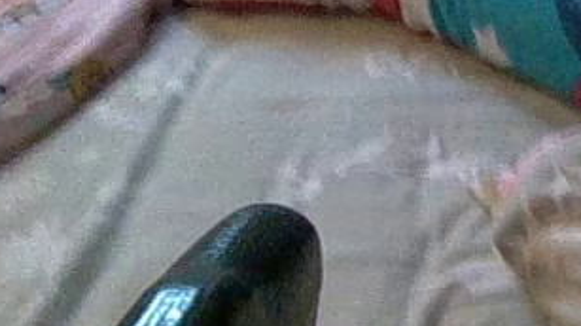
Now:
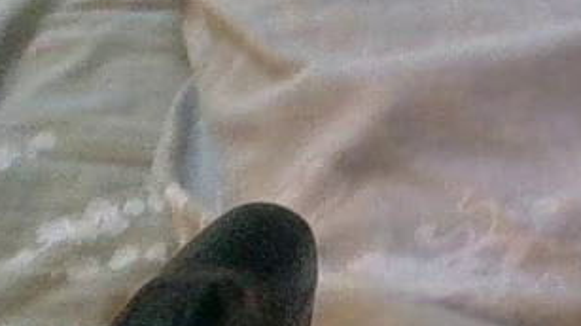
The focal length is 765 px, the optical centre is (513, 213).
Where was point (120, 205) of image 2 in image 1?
out of view
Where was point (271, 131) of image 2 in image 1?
out of view
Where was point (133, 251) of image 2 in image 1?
out of view
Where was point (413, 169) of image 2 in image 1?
out of view
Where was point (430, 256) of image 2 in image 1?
out of view
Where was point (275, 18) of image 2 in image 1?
out of view
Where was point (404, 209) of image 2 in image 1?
out of view
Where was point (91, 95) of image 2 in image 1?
out of view
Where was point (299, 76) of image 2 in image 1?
out of view
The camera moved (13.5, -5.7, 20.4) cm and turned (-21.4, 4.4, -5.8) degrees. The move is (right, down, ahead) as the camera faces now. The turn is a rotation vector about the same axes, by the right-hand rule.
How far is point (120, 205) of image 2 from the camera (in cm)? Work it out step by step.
Match in image 1: out of view, so can't triangulate
Depth by eye ≈ 31.6 cm
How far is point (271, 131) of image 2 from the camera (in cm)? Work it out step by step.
Match in image 1: out of view, so can't triangulate
Depth by eye ≈ 23.3 cm
